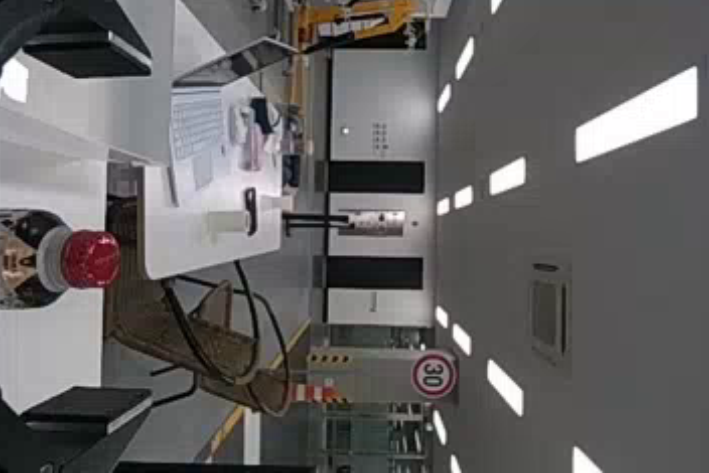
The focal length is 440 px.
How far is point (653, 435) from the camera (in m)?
2.396
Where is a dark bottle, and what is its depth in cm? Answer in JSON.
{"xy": [53, 258], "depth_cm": 27.0}
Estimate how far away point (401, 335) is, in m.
10.456
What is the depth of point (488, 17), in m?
6.158
